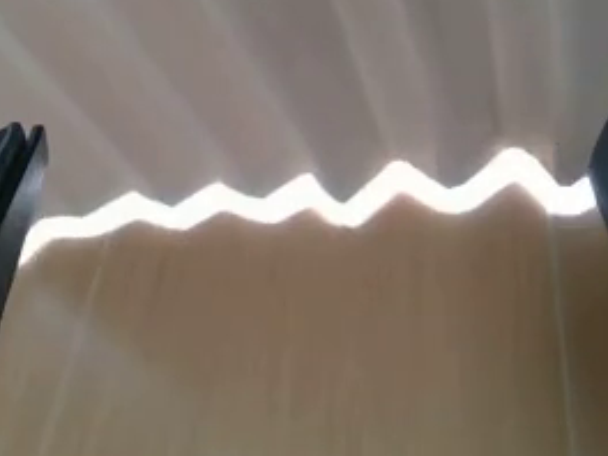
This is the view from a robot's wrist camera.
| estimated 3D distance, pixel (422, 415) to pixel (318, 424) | 6.2 in |
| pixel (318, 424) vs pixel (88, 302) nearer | pixel (318, 424) |
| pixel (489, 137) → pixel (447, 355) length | 13.6 in |
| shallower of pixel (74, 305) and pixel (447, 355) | pixel (447, 355) |
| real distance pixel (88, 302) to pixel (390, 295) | 23.3 in |
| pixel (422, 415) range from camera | 43.9 in |
